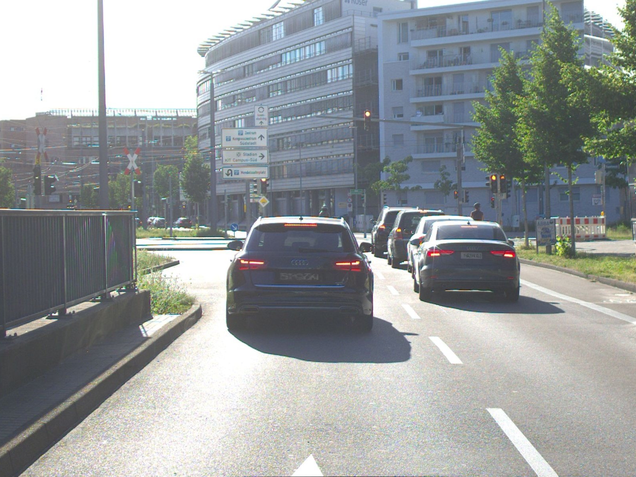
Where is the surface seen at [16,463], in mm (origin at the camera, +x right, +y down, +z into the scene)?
(-1683, 1252, 7648)

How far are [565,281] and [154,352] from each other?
1905 centimetres

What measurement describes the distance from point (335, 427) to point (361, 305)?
625 cm

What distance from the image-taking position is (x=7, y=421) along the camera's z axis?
9.00 m

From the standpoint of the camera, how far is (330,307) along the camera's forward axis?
15908 mm

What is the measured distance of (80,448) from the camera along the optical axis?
8.82 m

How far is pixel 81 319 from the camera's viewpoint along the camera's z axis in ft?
42.3

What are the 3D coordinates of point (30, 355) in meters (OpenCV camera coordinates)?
(-2.21, 0.89, 10.49)

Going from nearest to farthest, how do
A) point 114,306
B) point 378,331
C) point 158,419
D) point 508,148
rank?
1. point 158,419
2. point 114,306
3. point 378,331
4. point 508,148

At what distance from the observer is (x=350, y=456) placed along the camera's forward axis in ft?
28.4

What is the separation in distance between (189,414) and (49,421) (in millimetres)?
1397

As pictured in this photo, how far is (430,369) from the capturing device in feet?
43.8

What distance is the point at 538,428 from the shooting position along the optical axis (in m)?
9.88

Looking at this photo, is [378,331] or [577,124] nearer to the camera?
[378,331]

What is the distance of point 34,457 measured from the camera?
8123 millimetres

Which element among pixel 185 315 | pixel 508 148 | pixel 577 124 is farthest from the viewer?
pixel 508 148

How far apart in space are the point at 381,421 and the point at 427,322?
9130 millimetres

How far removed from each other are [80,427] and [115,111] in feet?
180

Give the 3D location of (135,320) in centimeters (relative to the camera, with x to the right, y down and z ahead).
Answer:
(-213, 95, 1598)

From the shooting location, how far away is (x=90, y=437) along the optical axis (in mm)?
9236

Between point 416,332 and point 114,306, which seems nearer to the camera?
point 114,306

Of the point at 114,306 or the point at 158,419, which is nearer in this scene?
the point at 158,419

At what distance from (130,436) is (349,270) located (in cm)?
704
